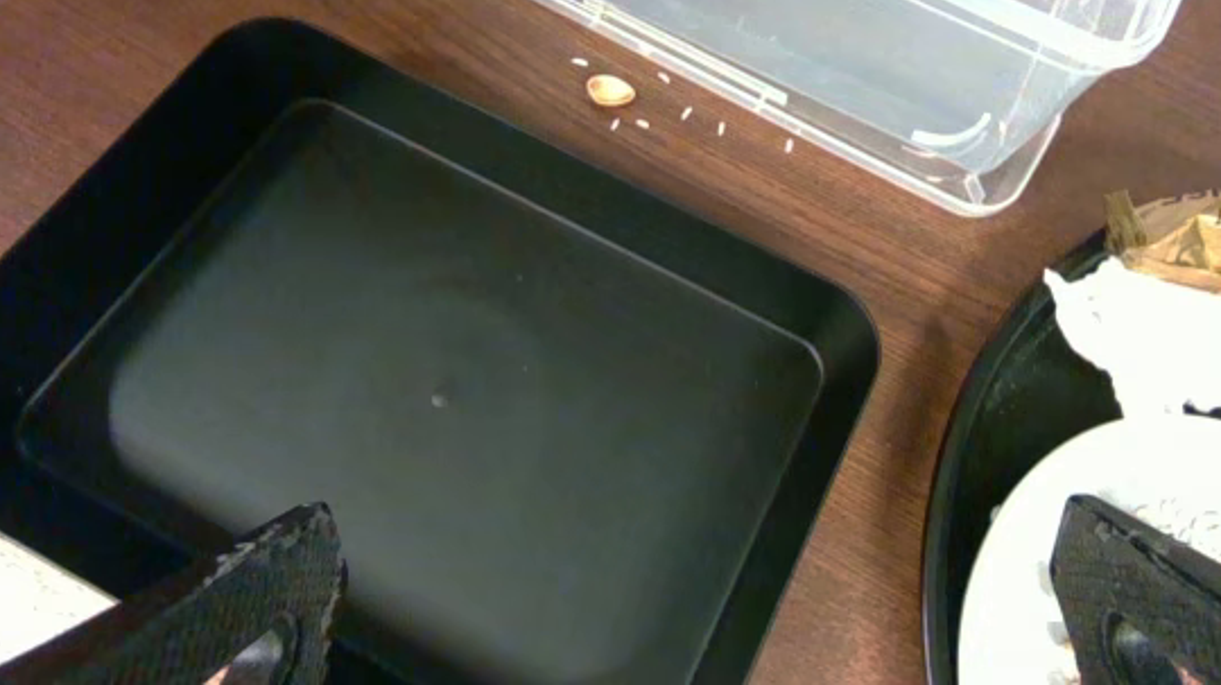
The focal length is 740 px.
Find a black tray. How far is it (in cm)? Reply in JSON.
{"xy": [338, 304], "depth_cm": 28.1}
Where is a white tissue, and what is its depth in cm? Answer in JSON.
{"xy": [1204, 349], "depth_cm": 27.2}
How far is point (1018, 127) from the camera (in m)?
0.289
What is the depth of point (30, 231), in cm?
23.8
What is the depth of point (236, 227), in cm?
28.8
